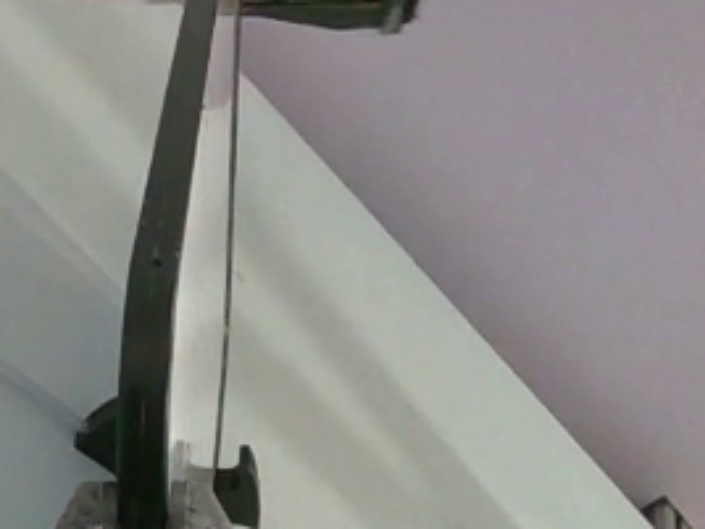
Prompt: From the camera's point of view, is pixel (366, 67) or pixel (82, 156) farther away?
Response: Farther: pixel (366, 67)

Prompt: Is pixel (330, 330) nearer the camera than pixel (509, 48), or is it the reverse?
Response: Should be pixel (330, 330).

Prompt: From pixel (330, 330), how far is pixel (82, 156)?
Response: Somewhere around 169 mm.

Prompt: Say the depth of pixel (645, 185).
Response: Pixel (645, 185) sits about 802 mm away.

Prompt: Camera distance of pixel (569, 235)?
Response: 820 mm or so.

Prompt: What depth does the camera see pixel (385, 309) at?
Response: Close to 700 mm.

